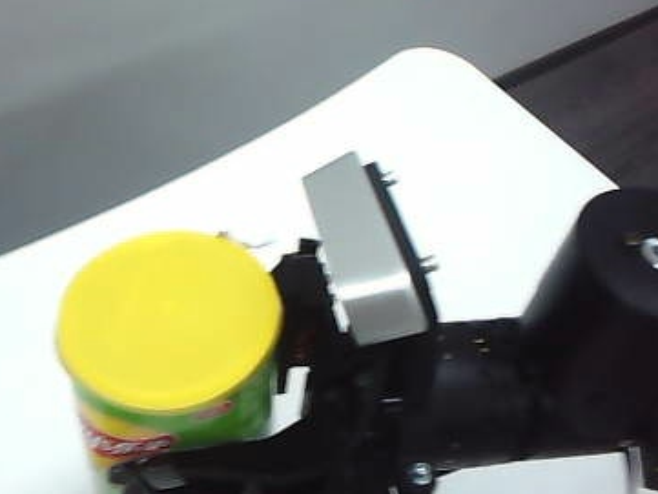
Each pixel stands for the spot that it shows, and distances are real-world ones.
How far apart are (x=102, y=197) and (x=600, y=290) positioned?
0.95 m

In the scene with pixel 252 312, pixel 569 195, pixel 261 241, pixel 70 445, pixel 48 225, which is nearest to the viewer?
pixel 252 312

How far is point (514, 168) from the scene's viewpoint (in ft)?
2.20

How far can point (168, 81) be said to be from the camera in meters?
1.05

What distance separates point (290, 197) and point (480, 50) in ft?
3.58

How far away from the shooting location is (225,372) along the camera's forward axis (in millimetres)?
264

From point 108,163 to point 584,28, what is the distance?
1.18 meters

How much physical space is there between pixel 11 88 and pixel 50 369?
0.51 m

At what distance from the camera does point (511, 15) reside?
1549 millimetres

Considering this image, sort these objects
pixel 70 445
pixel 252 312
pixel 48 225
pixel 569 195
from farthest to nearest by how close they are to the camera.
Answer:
pixel 48 225 → pixel 569 195 → pixel 70 445 → pixel 252 312

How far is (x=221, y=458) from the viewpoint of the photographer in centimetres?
27.9

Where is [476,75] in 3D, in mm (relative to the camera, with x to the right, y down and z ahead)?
(130, -151, 731)

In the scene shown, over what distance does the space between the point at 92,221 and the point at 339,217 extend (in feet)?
1.01

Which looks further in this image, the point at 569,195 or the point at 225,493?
the point at 569,195

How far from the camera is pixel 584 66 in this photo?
6.483 feet

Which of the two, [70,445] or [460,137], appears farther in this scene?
[460,137]

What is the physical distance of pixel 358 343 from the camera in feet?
0.91

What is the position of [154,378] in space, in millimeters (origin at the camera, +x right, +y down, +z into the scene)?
(-55, 41, 258)

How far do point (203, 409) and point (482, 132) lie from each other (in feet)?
1.57

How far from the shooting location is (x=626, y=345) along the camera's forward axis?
29.0 centimetres

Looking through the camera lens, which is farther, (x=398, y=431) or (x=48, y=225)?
(x=48, y=225)

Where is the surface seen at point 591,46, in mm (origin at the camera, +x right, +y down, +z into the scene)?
(620, -476, 1983)

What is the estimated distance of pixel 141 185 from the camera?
3.864ft
